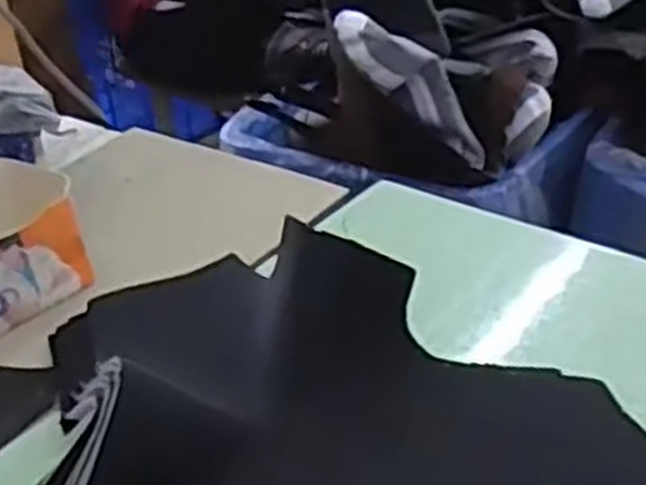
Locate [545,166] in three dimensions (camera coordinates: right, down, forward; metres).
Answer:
(0.255, -0.087, 1.144)

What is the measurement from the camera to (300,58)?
1230mm

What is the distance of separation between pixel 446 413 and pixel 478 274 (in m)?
0.159

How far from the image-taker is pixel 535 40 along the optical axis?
3.772ft

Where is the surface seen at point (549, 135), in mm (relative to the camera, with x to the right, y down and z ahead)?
(258, -122, 1141)

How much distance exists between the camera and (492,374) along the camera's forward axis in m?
0.538

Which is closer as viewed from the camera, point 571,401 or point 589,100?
point 571,401

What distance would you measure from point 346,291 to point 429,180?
0.618 meters

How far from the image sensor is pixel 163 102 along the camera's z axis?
1.876 m

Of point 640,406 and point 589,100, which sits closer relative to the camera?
point 640,406

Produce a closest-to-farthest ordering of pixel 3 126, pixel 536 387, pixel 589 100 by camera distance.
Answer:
1. pixel 536 387
2. pixel 3 126
3. pixel 589 100

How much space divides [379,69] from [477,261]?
365 millimetres

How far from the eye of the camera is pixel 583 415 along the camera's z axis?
537 millimetres

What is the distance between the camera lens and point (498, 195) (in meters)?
1.087

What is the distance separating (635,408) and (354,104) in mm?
600

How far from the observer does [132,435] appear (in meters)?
0.445

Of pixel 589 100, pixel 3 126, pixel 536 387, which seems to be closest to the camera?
pixel 536 387

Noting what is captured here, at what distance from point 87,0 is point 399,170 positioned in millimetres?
1223

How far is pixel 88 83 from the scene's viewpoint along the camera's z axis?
7.107 feet

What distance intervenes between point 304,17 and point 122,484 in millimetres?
896

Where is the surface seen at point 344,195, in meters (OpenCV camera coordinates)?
(0.016, -0.036, 0.771)

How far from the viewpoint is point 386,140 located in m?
1.106
